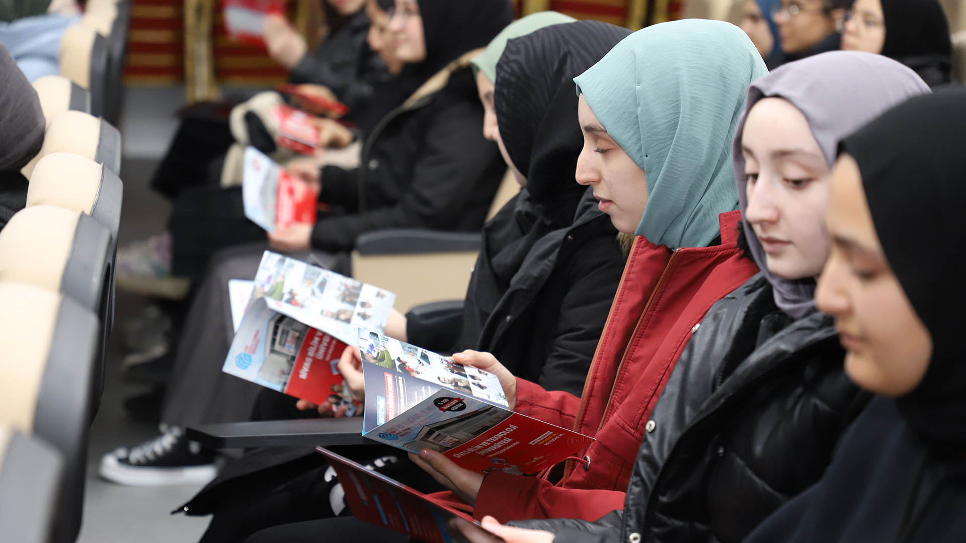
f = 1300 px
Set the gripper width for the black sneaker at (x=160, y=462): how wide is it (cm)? ~11.7 cm
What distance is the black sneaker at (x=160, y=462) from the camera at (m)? ~2.558 m
